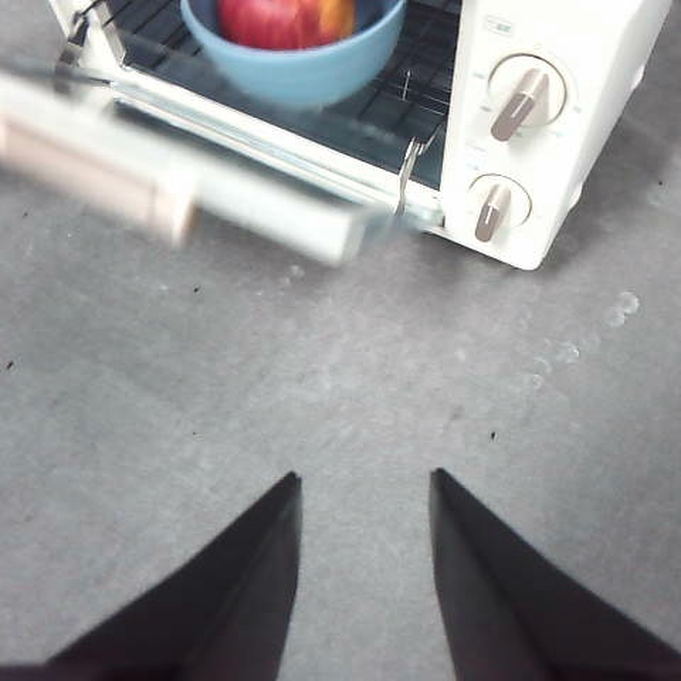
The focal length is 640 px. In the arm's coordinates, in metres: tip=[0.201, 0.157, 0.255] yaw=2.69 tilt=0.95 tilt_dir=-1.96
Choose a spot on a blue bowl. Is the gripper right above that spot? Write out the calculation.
Blue bowl: pixel (297, 78)
Going straight down, the gripper lands at: (399, 657)
Gap right in the image ~ -0.045 m
Gap up in the image ~ 0.255 m
Image right, in the arm's axes = (cos(yaw), sin(yaw)) = (cos(2.69), sin(2.69)) = (-0.900, 0.436)
Image up, in the arm's axes = (-sin(yaw), cos(yaw)) = (-0.436, -0.900)
Move = gap right * image right + gap up * image up = -0.045 * (-0.900, 0.436) + 0.255 * (-0.436, -0.900) = (-0.071, -0.249) m
Goal = tip + move = (0.201, 0.157) + (-0.071, -0.249) = (0.130, -0.092) m
Distance to move = sqrt((-0.071)**2 + (-0.249)**2) = 0.259 m
Lined up (within 0.02 m)? 0.259 >= 0.02, so no
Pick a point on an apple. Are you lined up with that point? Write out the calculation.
Apple: pixel (268, 24)
Going straight down, the gripper lands at: (399, 657)
Gap right in the image ~ -0.061 m
Gap up in the image ~ 0.291 m
Image right, in the arm's axes = (cos(yaw), sin(yaw)) = (cos(2.69), sin(2.69)) = (-0.900, 0.436)
Image up, in the arm's axes = (-sin(yaw), cos(yaw)) = (-0.436, -0.900)
Move = gap right * image right + gap up * image up = -0.061 * (-0.900, 0.436) + 0.291 * (-0.436, -0.900) = (-0.072, -0.288) m
Goal = tip + move = (0.201, 0.157) + (-0.072, -0.288) = (0.129, -0.131) m
Distance to move = sqrt((-0.072)**2 + (-0.288)**2) = 0.297 m
Lined up (within 0.02 m)? 0.297 >= 0.02, so no
